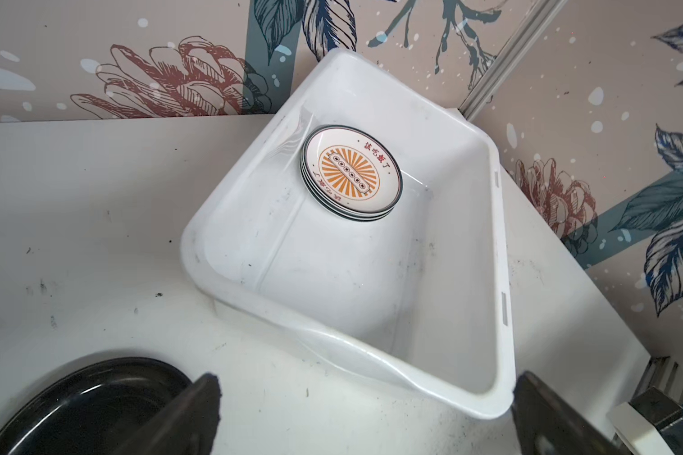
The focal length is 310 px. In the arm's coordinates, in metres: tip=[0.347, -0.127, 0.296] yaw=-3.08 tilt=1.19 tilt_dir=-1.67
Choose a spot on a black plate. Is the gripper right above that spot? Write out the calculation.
Black plate: pixel (86, 413)
Spot straight below the gripper: (253, 454)
Gap right in the picture ≈ -0.144 m
Gap up in the picture ≈ 0.023 m
Picture right, in the arm's axes = (cos(yaw), sin(yaw)) = (cos(-3.08), sin(-3.08)) = (-0.998, -0.062)
Picture up, in the arm's axes = (-sin(yaw), cos(yaw)) = (0.062, -0.998)
Move = gap right × picture right + gap up × picture up = -0.144 × (-0.998, -0.062) + 0.023 × (0.062, -0.998) = (0.145, -0.014) m
New position = tip + move = (0.347, -0.127) + (0.145, -0.014) = (0.492, -0.141) m
Length of the move = √(0.145² + (-0.014)²) = 0.146 m
Lined up (within 0.02 m)? 0.146 ≥ 0.02, so no
